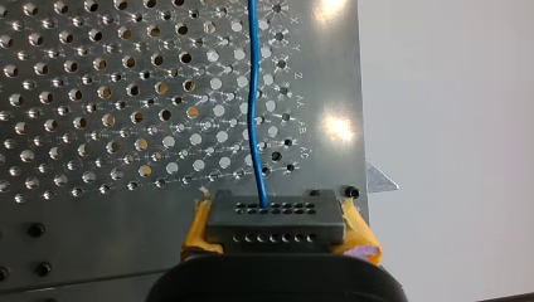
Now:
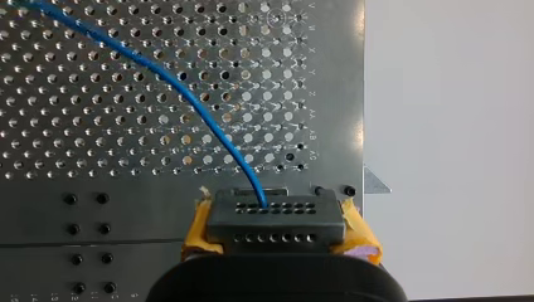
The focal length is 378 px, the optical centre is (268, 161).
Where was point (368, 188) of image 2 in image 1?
[371, 186]
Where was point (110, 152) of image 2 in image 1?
[41, 169]
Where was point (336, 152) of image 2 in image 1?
[332, 147]
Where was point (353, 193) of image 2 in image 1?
[356, 194]
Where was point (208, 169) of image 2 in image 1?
[174, 180]
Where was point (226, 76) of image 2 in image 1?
[187, 59]
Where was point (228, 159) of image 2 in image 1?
[199, 165]
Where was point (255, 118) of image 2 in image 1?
[228, 111]
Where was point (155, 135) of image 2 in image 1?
[99, 141]
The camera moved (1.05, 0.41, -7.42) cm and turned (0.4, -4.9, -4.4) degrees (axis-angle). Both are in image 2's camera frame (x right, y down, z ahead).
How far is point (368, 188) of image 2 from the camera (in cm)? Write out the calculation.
In image 1: (371, 186)
Lens distortion: small
Corrected for the turn = (371, 186) rotated by (-0.4, 4.9, 4.4) degrees = (404, 199)
Parallax in x = 404 − 368 = 36 px
Pixels from centre = 404 − 268 = 136 px
Depth = (focal length × move right − pixels from centre × move ahead) / parallax = (378 × 1.05 − 136 × (-7.42)) / 36 = (396.9 − (-1009.12)) / 36 = 1406.02 / 36 = 39.1 cm
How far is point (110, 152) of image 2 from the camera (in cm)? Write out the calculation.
In image 1: (41, 169)
Lens distortion: small
Corrected for the turn = (41, 169) rotated by (-0.4, 4.9, 4.4) degrees = (83, 156)
Parallax in x = 83 − 110 = -27 px
Pixels from centre = 83 − 268 = -185 px
Depth = (focal length × move right − pixels from centre × move ahead) / parallax = (378 × 1.05 − (-185) × (-7.42)) / (-27) = (396.9 − 1372.7) / (-27) = -975.8 / (-27) = 36.1 cm
